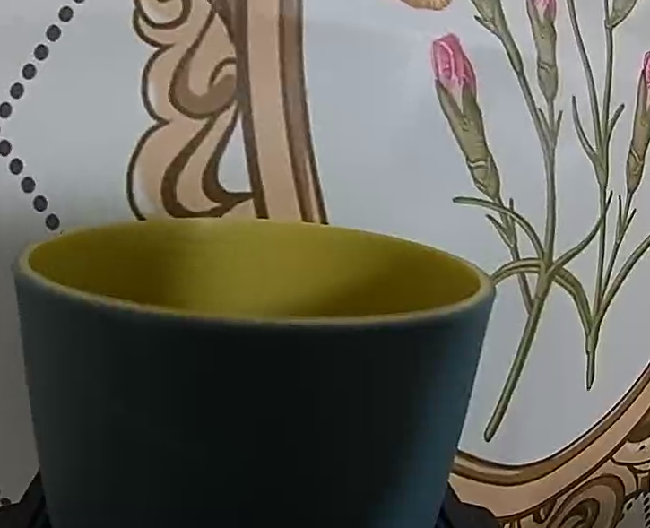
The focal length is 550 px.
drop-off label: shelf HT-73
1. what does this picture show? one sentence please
a dark teal cup with a yellow-green inside sits in front of a white surface printed with pink flowers and brown scrollwork.
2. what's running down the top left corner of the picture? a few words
a line of dark dots
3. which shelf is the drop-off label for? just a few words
shelf HT-73
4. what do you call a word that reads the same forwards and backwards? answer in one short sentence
it's called a palindrome.
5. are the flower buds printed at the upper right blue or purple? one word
pink
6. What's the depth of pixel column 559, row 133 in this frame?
12.7 cm
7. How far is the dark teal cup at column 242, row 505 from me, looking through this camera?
5.7 cm
